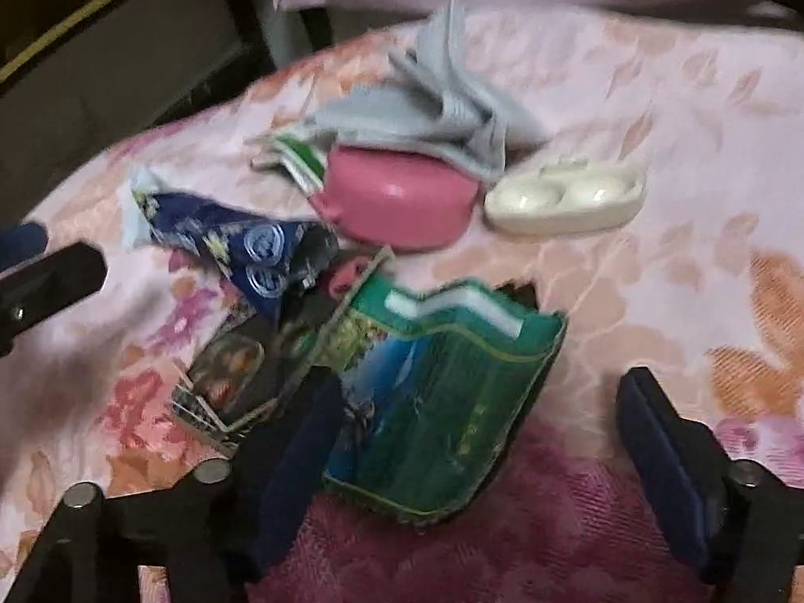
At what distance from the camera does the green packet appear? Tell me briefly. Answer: Roughly 4 in.
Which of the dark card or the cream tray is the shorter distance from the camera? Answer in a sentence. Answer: I'd say the dark card.
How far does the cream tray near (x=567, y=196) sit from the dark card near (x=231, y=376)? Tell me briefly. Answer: Roughly 5 in in a straight line.
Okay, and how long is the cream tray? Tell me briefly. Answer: Estimated 2 in.
